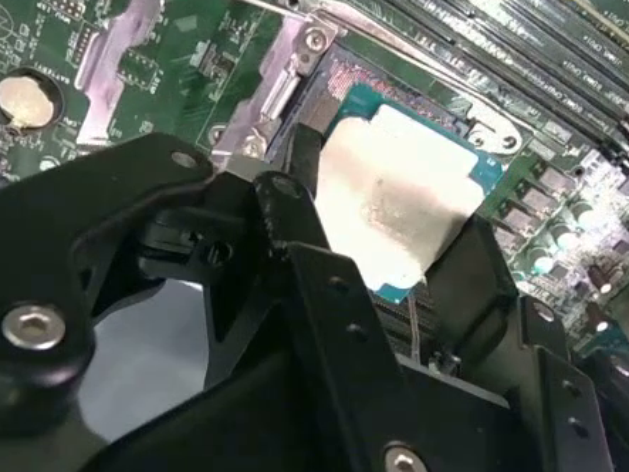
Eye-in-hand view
Input: Camera-to-point (137, 80) range?
A) 21 cm
B) 14 cm
Output: A)
Input: What distance is point (453, 100) from the camera at?
A) 20 cm
B) 10 cm
C) 5 cm
Output: A)
Input: Distance of point (337, 27) from the lens?
A) 12 cm
B) 19 cm
Output: B)
